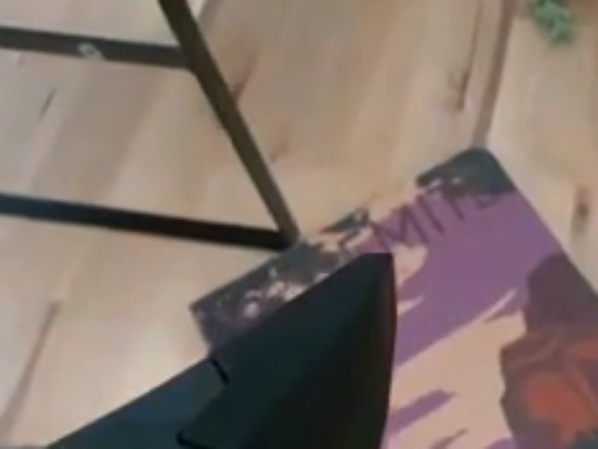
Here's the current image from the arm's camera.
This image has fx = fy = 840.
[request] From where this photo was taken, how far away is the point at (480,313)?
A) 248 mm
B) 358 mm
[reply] B
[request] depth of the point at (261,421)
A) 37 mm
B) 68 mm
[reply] B
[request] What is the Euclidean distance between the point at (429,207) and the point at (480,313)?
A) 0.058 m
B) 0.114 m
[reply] A
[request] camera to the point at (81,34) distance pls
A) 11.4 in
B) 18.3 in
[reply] A
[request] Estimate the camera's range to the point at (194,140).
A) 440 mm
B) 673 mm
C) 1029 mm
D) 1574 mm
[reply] A
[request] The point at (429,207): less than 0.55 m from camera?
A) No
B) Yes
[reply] B
